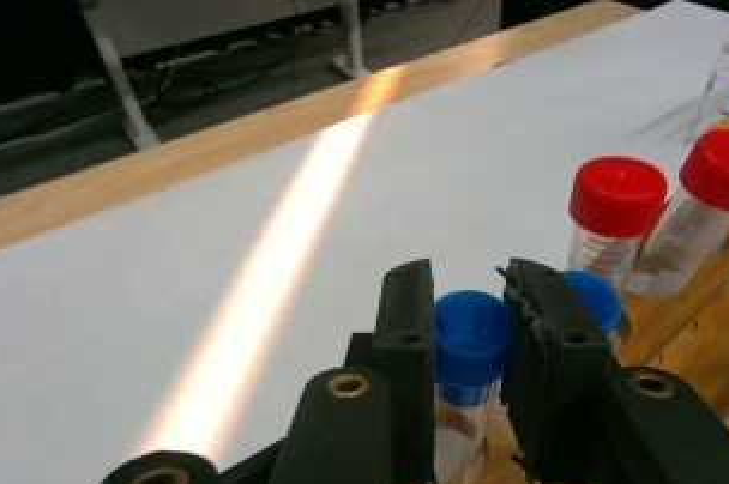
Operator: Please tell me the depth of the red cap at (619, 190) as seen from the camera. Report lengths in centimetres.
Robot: 11.7 cm
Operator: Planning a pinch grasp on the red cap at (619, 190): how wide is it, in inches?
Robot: 0.8 in
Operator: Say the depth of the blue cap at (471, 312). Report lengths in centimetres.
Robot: 9.5 cm
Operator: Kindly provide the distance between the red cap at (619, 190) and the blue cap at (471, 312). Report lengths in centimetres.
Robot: 5.0 cm
